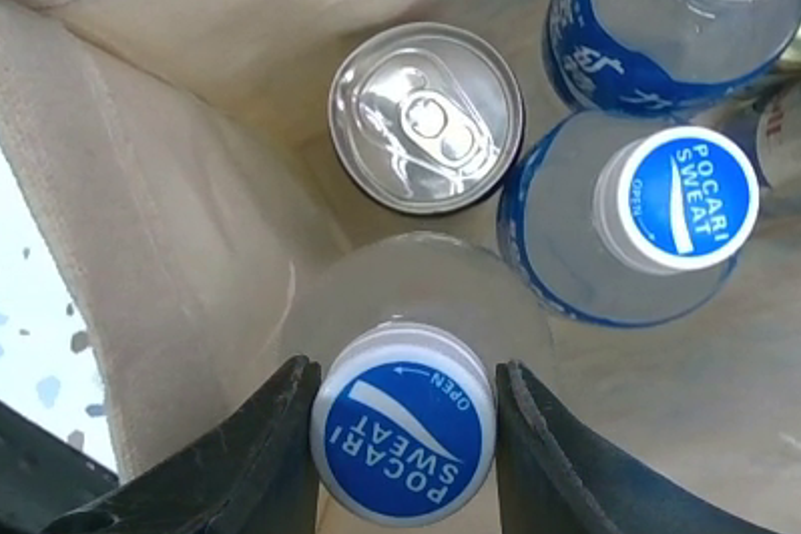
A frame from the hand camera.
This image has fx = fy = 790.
- Tell me the width of the can at (424, 117) in the real world.
- 0.054 m
- Where along the depth axis is the bottle at (400, 440), counting from the camera?
- 0.120 m
- If you stretched a string from the bottle at (400, 440) straight to the can at (424, 117), how long would it be?
- 0.123 m
